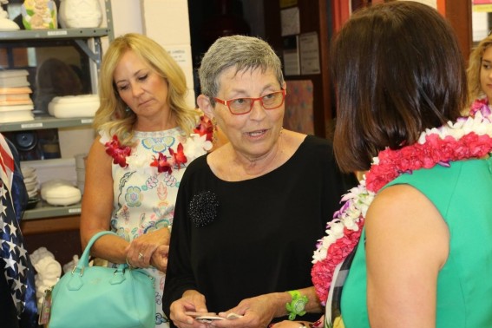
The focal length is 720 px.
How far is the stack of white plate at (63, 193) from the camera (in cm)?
393.9
